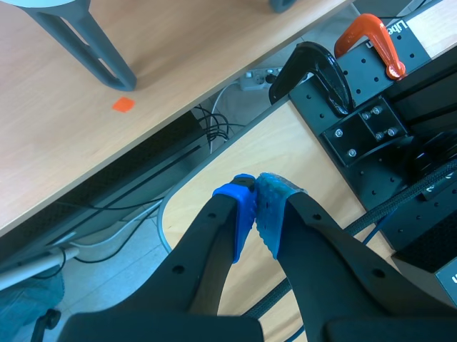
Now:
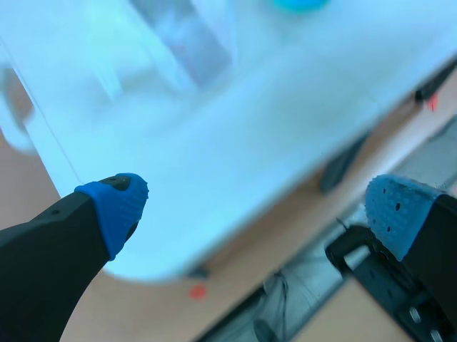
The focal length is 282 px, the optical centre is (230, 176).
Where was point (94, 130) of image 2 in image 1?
out of view
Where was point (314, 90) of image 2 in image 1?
out of view
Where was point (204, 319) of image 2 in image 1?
[130, 133]
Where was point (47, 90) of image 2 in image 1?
out of view
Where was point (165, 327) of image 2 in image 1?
[86, 138]
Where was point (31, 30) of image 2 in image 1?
out of view
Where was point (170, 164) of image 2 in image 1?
out of view
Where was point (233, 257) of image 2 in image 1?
[165, 72]
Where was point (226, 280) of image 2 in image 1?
[155, 95]
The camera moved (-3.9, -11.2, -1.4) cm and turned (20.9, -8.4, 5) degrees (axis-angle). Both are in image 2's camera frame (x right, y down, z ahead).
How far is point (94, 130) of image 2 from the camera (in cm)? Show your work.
Match in image 1: out of view, so can't triangulate
Depth ~ 26.5 cm
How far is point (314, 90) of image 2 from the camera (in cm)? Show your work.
Match in image 1: out of view, so can't triangulate
Depth ~ 25.6 cm
